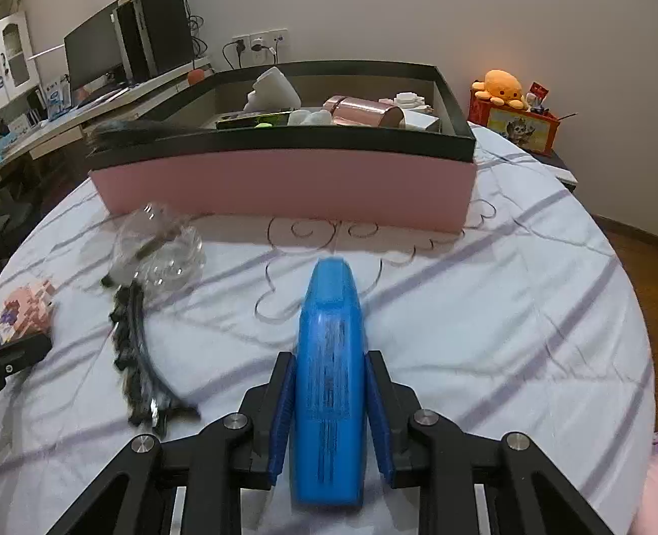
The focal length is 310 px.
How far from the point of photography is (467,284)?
5.48 inches

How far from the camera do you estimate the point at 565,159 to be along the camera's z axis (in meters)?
1.055

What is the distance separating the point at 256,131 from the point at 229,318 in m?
0.096

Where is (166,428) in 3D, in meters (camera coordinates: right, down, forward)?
(-0.065, 0.063, 0.099)

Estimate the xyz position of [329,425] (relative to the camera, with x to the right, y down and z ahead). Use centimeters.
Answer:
(0.0, 4.9, 8.7)

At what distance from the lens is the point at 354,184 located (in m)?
0.161

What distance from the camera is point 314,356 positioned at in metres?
0.103

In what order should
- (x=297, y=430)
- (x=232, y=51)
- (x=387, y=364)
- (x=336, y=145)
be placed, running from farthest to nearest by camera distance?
(x=232, y=51)
(x=336, y=145)
(x=387, y=364)
(x=297, y=430)

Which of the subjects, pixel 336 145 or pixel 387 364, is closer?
pixel 387 364

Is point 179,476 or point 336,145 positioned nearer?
point 179,476

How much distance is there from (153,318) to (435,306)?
138mm

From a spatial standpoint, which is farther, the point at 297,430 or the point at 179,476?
the point at 297,430

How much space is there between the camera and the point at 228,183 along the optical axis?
177mm

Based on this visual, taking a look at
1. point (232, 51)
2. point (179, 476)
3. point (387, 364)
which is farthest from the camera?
point (232, 51)

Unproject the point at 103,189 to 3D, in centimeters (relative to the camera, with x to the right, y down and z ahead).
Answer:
(-18.3, -6.6, 19.9)

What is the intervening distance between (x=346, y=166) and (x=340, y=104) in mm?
80

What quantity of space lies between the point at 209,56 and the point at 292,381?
1459 mm

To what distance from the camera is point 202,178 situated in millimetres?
177

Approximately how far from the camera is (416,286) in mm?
142

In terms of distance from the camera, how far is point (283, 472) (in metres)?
0.088

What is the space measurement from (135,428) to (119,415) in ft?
0.041

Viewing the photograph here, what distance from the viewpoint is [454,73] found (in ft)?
3.168

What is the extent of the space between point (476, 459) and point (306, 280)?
0.110 m
